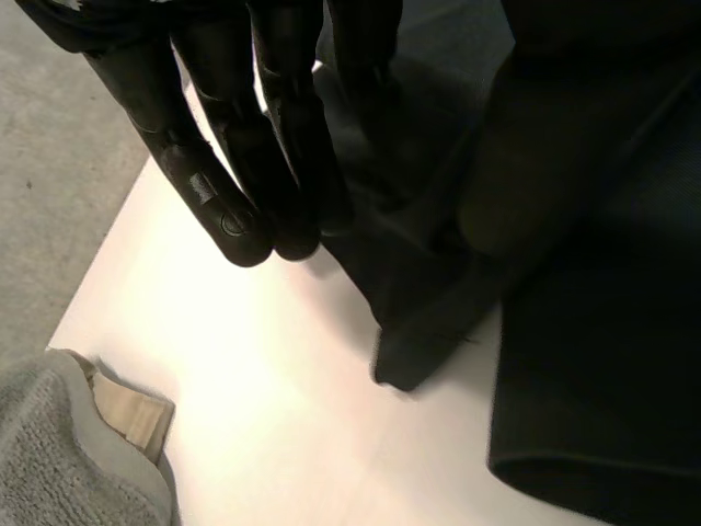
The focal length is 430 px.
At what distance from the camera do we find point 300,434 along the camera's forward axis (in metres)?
0.193

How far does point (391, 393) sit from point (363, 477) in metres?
0.033

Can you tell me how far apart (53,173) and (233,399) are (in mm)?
460

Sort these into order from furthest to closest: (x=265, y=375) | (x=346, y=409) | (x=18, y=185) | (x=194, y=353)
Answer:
1. (x=18, y=185)
2. (x=194, y=353)
3. (x=265, y=375)
4. (x=346, y=409)

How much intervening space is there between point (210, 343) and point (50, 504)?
0.362 feet

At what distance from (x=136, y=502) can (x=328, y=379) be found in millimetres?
126

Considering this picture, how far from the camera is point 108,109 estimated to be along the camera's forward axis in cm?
54.5

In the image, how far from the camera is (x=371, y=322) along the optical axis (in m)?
0.191

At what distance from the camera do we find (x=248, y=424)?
0.718ft

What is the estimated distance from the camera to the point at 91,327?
0.454 meters

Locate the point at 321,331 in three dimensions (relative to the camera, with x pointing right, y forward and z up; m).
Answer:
(-0.015, 0.210, -0.032)

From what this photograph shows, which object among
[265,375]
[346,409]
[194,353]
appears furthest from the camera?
[194,353]

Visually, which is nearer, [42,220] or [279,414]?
[279,414]

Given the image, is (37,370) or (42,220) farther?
(42,220)

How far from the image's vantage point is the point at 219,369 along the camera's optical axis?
0.835ft

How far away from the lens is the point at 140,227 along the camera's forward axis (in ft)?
1.568

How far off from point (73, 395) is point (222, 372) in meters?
0.111

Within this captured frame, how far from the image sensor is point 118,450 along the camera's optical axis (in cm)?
24.1

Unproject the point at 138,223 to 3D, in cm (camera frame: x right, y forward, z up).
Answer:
(-24.4, 49.1, 5.0)

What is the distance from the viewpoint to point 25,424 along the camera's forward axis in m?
0.251

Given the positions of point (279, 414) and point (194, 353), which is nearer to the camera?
point (279, 414)

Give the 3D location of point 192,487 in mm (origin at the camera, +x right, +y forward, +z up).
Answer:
(-85, 228, -118)

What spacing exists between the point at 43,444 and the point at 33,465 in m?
0.013
